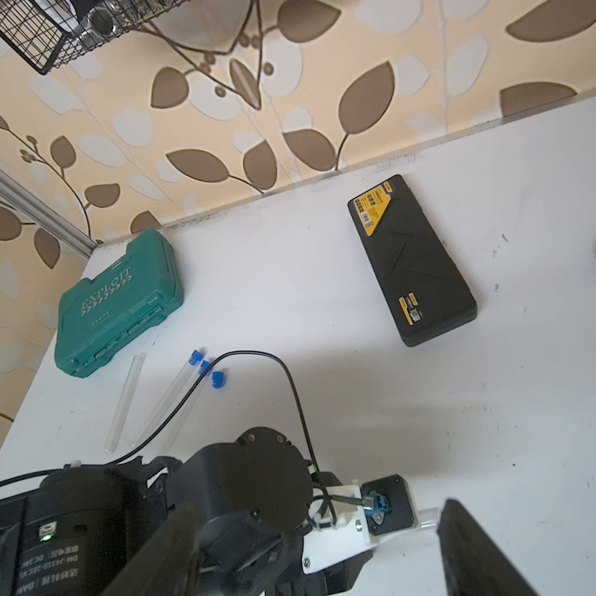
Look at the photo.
1. What is the length of the green plastic tool case @ (119,303) at its widest or tallest, whichever is longer? Tell me briefly.
Approximately 26.2 centimeters.
2. How far is the green plastic tool case @ (119,303) from me, looking through this camera? Tell me briefly.
Roughly 64.4 centimeters.
